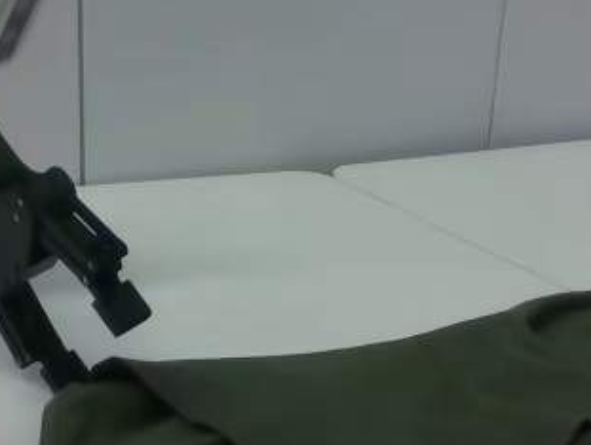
[request] Point (x=540, y=358) from point (x=331, y=168), distance? Use centimeters.
[reply] Just about 45.9 cm.
[request] Give me the direct distance from point (x=341, y=52) to point (x=426, y=295). Use centimeters.
[reply] They're about 35.5 cm apart.
[request] camera to point (x=88, y=92) distance pls
Use centimeters.
[reply] I'd say 90.4 cm.
